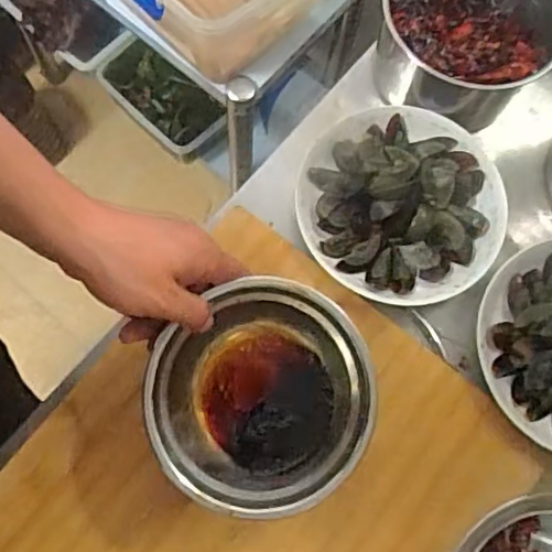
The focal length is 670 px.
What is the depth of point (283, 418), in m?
0.430
